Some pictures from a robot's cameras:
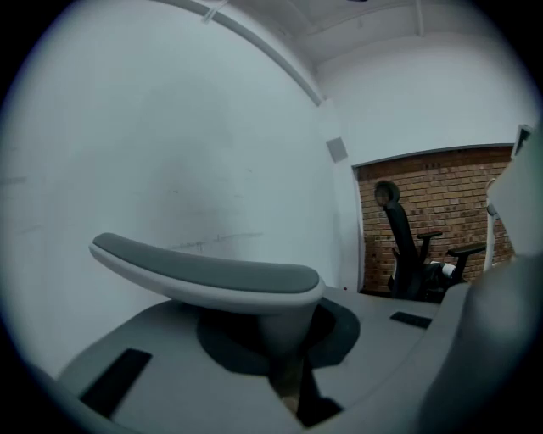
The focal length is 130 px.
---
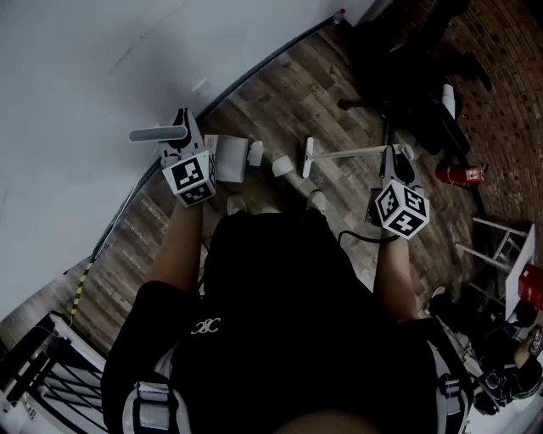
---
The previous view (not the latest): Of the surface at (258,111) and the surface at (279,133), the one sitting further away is the surface at (279,133).
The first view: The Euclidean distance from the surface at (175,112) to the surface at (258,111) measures 33.4 centimeters.
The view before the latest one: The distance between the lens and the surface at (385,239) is 100.8 centimeters.
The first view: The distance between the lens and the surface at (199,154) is 27.0 centimeters.
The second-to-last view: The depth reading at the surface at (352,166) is 107.8 centimeters.
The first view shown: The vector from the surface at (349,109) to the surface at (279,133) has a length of 119.9 centimeters.
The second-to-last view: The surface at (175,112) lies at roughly 21.6 centimeters from the camera.
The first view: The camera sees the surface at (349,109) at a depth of 100.1 centimeters.
